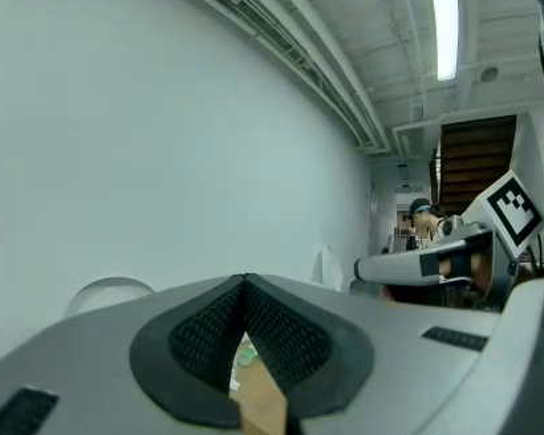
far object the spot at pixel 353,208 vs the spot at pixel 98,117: spot at pixel 353,208
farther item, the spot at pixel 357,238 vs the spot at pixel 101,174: spot at pixel 357,238
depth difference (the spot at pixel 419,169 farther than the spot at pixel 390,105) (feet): 4.9
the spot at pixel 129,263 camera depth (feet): 2.3
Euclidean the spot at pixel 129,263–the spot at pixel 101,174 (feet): 1.2
